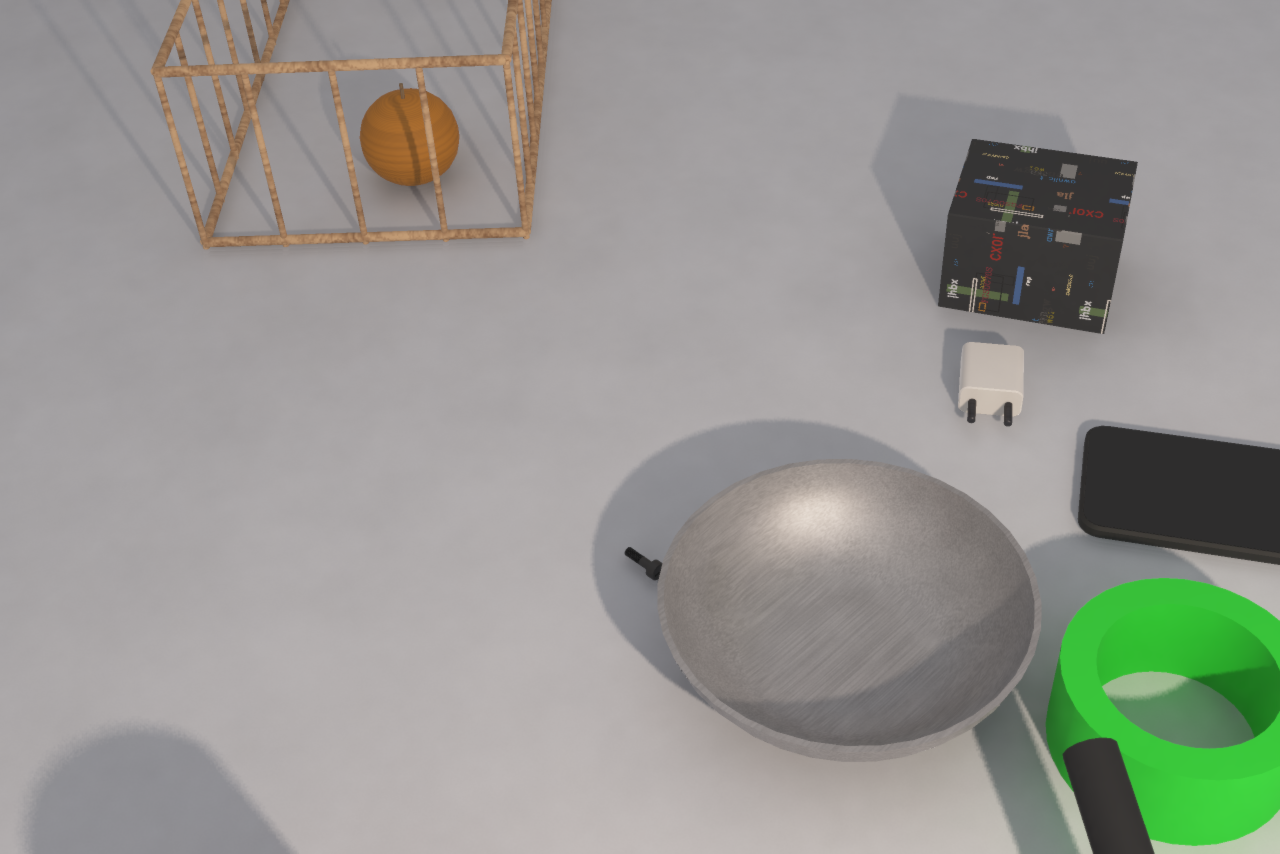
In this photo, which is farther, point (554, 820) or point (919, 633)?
point (919, 633)

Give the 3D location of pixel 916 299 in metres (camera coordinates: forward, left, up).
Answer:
(0.938, -0.161, 0.074)

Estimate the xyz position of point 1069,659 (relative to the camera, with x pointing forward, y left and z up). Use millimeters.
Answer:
(685, -183, -99)

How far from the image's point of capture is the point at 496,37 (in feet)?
3.858

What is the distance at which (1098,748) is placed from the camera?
62.0 cm

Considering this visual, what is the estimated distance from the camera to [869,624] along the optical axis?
0.760 m

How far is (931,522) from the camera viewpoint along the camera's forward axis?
77.2 centimetres

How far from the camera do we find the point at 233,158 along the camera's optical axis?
3.492 feet

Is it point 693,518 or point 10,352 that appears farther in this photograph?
point 10,352

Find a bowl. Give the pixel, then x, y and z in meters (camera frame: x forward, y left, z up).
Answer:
[849,609], at (0.767, -0.100, -0.087)

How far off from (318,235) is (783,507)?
379 millimetres

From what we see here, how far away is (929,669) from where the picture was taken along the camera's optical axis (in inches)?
29.07

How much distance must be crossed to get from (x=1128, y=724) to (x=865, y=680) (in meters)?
0.124

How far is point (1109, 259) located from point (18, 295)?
0.642m

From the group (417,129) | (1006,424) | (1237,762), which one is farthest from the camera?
(417,129)

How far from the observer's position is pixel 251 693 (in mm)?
751

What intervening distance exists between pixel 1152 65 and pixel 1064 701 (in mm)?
592

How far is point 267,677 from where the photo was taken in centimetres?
75.8
